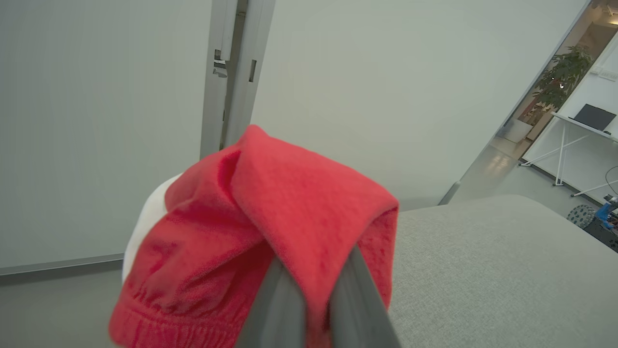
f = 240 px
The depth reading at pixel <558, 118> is 2382 millimeters.
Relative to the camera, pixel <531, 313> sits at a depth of 278 millimeters.
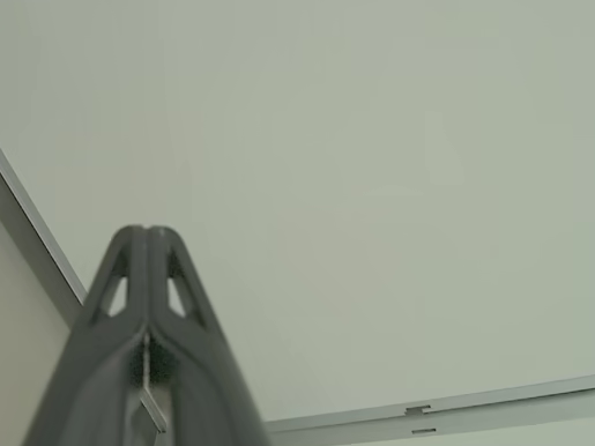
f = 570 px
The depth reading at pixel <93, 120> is 614 millimeters.
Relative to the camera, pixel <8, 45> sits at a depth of 558 millimeters.
